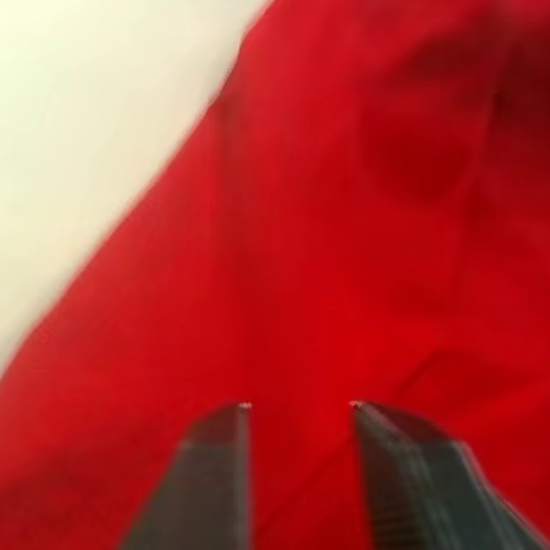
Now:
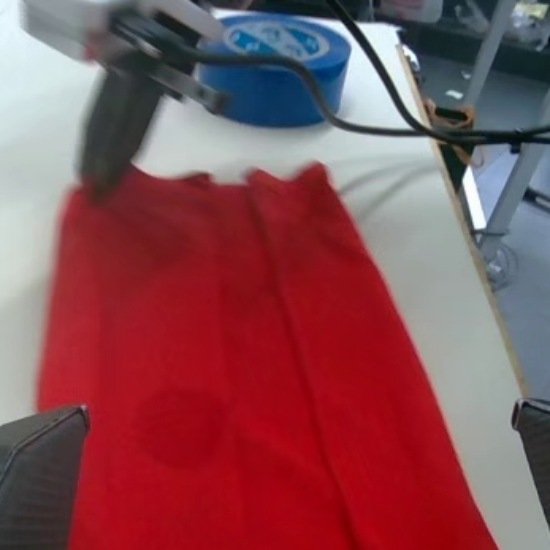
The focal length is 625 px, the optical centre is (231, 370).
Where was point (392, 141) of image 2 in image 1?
out of view
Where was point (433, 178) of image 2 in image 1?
out of view
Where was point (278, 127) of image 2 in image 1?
out of view
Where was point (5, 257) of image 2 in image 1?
out of view
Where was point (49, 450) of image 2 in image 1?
on the gripper
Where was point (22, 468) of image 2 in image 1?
on the gripper
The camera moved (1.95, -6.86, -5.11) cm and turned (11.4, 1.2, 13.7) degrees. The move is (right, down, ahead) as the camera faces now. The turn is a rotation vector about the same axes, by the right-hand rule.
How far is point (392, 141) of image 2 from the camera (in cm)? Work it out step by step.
Same point in image 1: out of view, so can't triangulate
Depth ≈ 43.1 cm
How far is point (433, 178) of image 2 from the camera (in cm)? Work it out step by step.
Same point in image 1: out of view, so can't triangulate
Depth ≈ 40.1 cm
